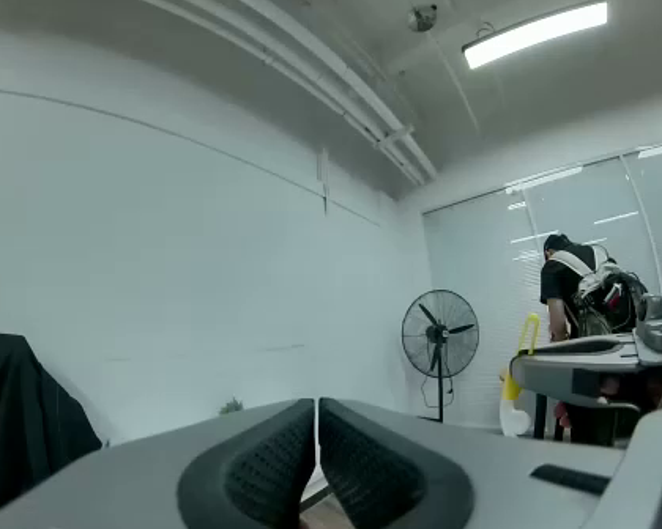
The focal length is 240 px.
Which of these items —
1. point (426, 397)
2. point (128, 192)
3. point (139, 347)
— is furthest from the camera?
point (426, 397)

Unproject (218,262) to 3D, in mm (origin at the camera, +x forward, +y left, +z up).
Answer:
(1130, 567, 18)

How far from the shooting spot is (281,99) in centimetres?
184.2

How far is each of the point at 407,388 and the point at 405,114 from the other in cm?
302.5

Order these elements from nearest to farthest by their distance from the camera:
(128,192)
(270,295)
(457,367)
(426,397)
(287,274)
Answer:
(128,192)
(270,295)
(287,274)
(457,367)
(426,397)

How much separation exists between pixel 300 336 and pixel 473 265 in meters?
2.116

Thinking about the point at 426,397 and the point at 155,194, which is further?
the point at 426,397

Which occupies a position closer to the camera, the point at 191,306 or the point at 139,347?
the point at 139,347

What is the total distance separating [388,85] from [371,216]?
1391mm

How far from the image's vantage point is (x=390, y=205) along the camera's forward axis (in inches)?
118.23

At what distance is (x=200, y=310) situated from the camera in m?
1.002

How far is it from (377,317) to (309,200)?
3.968ft

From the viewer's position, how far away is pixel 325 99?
64.64 inches

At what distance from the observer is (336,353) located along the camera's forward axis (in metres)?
1.640

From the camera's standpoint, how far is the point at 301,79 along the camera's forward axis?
4.785ft

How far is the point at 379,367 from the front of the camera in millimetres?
2038

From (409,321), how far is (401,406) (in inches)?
37.90

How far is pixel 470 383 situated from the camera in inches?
86.96

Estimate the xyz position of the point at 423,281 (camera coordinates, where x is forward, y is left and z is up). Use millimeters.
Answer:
(2767, -1105, -188)

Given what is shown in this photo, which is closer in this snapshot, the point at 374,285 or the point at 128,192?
the point at 128,192

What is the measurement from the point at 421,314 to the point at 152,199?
2241mm

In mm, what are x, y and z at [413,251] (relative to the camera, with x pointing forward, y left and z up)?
(2909, -1030, 175)

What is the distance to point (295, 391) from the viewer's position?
1.291 m
